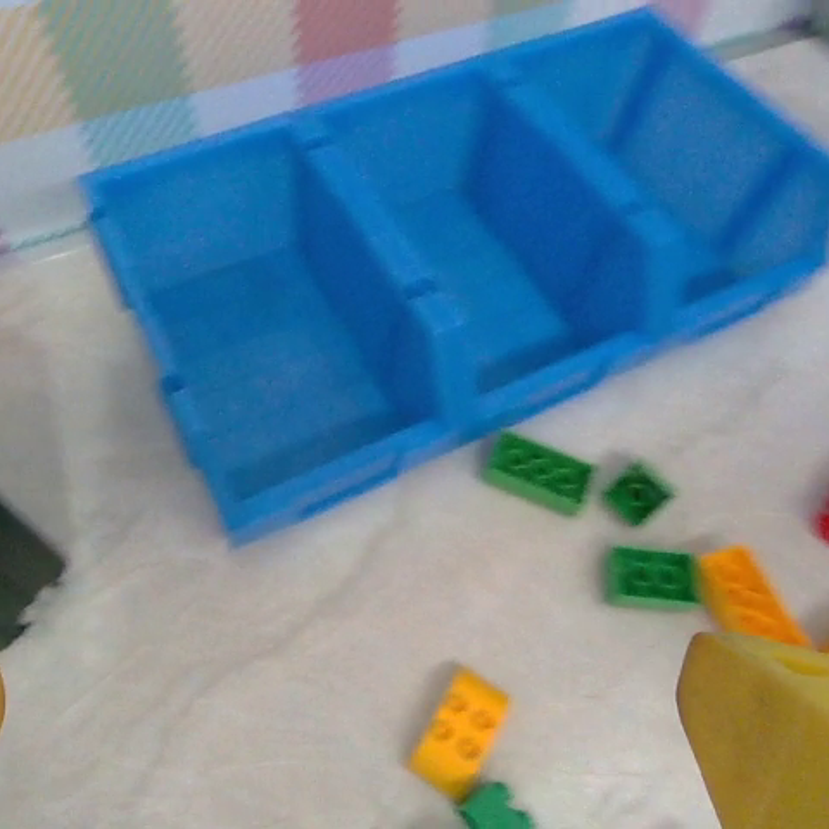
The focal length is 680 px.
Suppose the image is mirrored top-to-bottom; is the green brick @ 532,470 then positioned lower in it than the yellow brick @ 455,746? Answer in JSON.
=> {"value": "yes"}
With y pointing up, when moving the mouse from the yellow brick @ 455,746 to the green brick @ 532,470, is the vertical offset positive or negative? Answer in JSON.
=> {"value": "positive"}
